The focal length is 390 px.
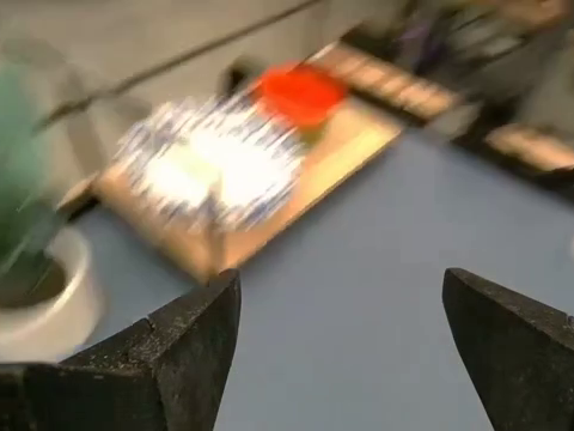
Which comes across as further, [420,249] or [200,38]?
[200,38]

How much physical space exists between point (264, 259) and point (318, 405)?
0.579 feet

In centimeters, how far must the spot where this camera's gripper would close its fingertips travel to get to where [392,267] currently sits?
40.1

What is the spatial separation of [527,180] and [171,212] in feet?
1.938

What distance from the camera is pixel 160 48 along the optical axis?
2644 millimetres

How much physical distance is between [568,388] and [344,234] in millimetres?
460

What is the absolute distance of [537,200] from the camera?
0.622m

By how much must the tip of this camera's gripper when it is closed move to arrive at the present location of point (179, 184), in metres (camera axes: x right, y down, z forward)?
(-0.124, -0.051, 0.289)

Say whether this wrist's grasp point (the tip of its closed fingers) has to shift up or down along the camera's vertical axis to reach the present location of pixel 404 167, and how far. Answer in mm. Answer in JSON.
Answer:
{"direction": "up", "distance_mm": 102}

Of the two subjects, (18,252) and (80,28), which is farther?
(80,28)

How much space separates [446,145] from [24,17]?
8.624 ft

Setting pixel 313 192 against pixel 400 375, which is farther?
pixel 313 192

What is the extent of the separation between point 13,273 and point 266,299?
0.764 ft

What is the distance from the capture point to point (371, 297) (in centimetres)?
45.3

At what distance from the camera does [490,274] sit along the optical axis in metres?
0.498

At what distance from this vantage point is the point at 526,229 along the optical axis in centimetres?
56.8

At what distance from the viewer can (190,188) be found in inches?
15.55

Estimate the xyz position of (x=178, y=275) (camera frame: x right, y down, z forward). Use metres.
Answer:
(-0.119, 0.067, 0.436)

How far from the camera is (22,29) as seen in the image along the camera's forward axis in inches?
91.19

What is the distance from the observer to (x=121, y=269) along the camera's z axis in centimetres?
43.1

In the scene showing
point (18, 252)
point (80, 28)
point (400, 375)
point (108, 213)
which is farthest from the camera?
point (80, 28)

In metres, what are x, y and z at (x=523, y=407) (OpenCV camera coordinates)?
(0.046, 0.037, 0.071)

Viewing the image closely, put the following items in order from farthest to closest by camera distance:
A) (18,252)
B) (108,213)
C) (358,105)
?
1. (358,105)
2. (108,213)
3. (18,252)

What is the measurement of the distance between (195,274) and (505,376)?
38.0 cm

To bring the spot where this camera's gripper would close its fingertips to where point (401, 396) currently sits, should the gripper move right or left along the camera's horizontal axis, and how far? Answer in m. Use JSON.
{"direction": "right", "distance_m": 0.098}

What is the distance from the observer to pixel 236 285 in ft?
0.325

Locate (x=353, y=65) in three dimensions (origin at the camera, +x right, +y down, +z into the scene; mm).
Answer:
(152, -342, 876)
